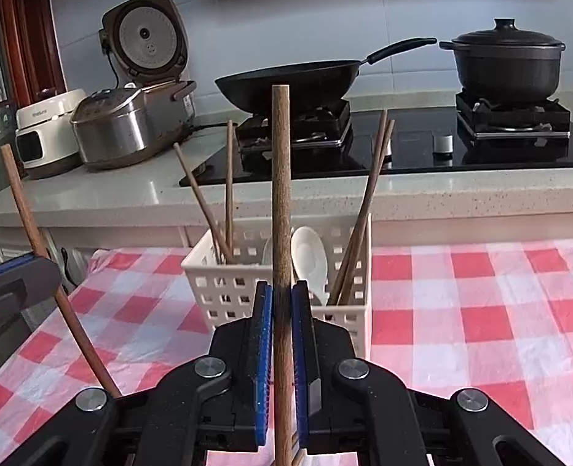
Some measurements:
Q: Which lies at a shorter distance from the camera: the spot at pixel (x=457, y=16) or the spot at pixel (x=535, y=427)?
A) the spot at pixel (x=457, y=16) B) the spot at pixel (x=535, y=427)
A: B) the spot at pixel (x=535, y=427)
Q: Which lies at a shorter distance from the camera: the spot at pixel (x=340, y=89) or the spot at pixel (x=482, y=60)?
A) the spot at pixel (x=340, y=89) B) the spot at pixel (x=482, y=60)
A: B) the spot at pixel (x=482, y=60)
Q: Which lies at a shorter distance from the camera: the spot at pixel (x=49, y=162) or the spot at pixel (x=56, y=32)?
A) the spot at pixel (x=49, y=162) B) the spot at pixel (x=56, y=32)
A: A) the spot at pixel (x=49, y=162)
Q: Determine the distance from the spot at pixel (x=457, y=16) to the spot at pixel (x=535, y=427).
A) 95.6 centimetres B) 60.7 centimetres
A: A) 95.6 centimetres
